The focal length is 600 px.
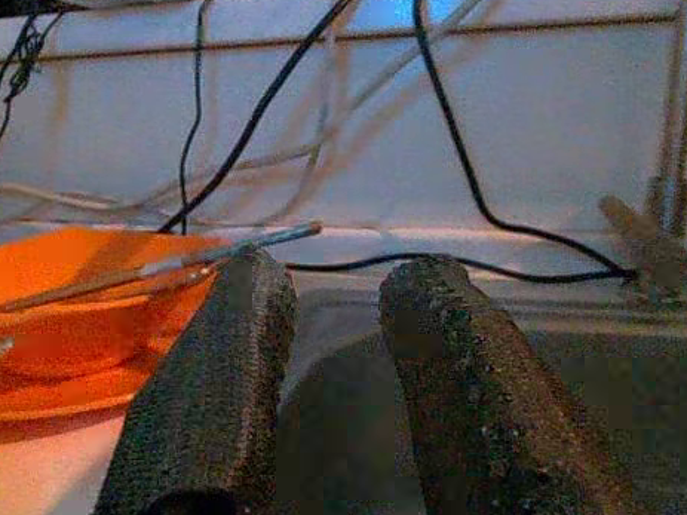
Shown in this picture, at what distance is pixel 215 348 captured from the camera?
2.81 inches

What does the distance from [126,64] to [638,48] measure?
416mm

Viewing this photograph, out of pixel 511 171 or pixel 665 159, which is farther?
pixel 511 171

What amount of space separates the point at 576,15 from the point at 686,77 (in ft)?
0.286

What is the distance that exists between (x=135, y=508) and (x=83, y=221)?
0.557 m

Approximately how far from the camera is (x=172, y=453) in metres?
0.060

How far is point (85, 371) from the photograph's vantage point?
0.334 meters

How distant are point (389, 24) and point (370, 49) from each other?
25mm

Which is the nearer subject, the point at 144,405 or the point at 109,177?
the point at 144,405

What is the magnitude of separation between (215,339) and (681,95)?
0.420m

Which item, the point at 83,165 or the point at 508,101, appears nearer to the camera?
the point at 508,101

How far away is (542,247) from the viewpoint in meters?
0.480

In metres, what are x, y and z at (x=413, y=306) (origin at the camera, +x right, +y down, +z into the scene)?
(0.010, 0.008, 0.093)

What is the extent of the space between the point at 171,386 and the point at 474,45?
17.50 inches

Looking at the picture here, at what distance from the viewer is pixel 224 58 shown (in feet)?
1.619

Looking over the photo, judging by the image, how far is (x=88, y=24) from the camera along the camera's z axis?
0.508 metres

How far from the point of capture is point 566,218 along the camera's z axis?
47.9cm

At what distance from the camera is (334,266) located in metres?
0.520

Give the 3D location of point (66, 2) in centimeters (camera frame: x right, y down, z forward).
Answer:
(-23.4, -21.5, 47.6)

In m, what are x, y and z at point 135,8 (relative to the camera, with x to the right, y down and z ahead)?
(-0.179, -0.215, 0.493)

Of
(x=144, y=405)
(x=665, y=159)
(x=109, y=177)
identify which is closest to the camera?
(x=144, y=405)

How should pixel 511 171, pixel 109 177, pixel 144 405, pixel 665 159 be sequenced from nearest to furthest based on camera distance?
pixel 144 405
pixel 665 159
pixel 511 171
pixel 109 177

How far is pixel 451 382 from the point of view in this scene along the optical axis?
0.076m
